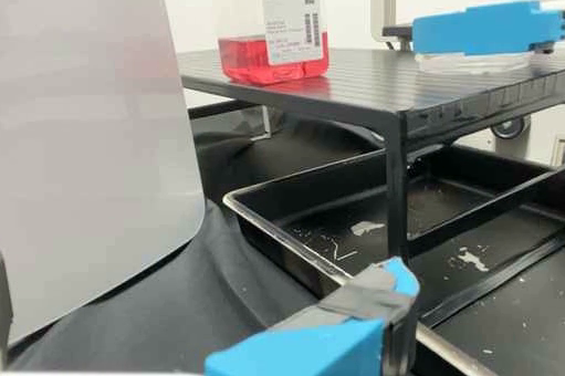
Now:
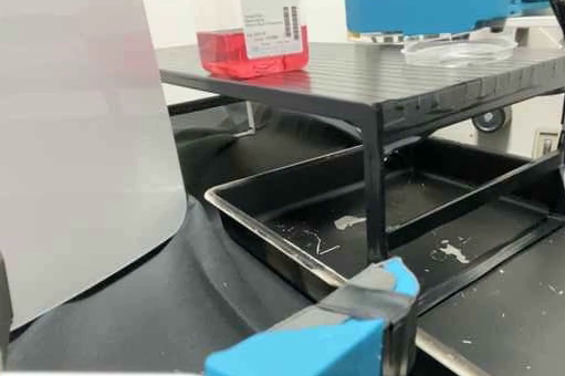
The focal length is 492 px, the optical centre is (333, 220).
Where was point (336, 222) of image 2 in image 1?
[353, 228]
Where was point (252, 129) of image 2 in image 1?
[268, 134]
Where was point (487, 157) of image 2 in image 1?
[506, 165]
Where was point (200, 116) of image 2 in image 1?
[217, 120]
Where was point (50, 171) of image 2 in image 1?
[74, 175]
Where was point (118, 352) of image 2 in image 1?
[139, 355]
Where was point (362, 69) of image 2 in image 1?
[382, 75]
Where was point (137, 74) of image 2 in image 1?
[160, 80]
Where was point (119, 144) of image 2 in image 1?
[141, 148]
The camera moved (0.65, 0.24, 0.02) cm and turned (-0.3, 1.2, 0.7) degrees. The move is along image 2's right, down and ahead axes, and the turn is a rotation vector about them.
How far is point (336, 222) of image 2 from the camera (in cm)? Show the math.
In image 1: (353, 228)
Lens distortion: small
Corrected for the turn = (353, 228) rotated by (0.3, -1.2, -0.7) degrees = (343, 225)
Disparity in x = 343 - 336 = 7 px, too small to triangulate
Depth by eye ~ 48.8 cm
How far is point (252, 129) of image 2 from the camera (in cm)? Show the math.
In image 1: (268, 134)
Lens distortion: small
Corrected for the turn = (268, 134) rotated by (0.3, -1.2, -0.7) degrees = (256, 132)
Disparity in x = 256 - 252 = 4 px, too small to triangulate
Depth by eye ~ 83.9 cm
